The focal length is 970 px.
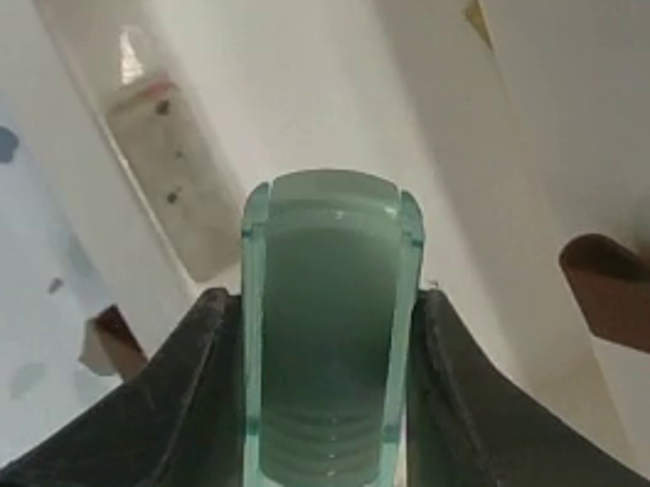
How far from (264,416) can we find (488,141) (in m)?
0.180

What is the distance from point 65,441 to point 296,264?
56 millimetres

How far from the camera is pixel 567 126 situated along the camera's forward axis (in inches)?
7.78

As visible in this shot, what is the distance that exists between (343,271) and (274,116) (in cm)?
15.2

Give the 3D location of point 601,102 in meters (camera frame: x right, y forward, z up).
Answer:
(0.052, 0.179, 0.026)

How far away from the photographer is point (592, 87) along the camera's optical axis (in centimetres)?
17.9

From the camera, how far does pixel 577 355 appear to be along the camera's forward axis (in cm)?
35.0

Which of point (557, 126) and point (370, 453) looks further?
point (557, 126)

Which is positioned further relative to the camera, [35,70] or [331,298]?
[35,70]

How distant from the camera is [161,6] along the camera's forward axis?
25.9 cm

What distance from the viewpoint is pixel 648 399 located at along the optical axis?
240 mm

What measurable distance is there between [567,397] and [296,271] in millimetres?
233

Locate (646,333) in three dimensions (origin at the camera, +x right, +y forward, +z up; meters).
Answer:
(0.065, 0.196, -0.018)

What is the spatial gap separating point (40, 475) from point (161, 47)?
0.201 m

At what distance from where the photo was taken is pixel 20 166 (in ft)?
0.864

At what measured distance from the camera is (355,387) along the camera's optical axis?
0.144 m

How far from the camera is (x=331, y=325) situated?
0.140 metres

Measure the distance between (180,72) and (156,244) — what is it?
80mm

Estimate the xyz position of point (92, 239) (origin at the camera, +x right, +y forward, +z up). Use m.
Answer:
(-0.048, 0.200, 0.001)

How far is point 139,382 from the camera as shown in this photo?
0.337 feet
